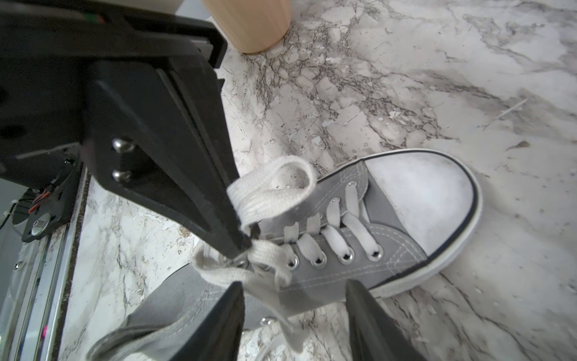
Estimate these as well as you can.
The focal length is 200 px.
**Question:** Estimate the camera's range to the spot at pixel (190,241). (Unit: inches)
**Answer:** 8.3 in

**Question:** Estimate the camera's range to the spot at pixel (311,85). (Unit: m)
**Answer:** 0.258 m

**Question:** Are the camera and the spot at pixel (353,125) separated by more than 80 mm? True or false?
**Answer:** true

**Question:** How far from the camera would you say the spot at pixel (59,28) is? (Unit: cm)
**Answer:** 5.7 cm

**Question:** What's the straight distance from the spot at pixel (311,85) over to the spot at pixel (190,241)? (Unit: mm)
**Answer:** 222 mm

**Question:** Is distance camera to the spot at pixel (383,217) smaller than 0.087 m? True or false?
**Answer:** false

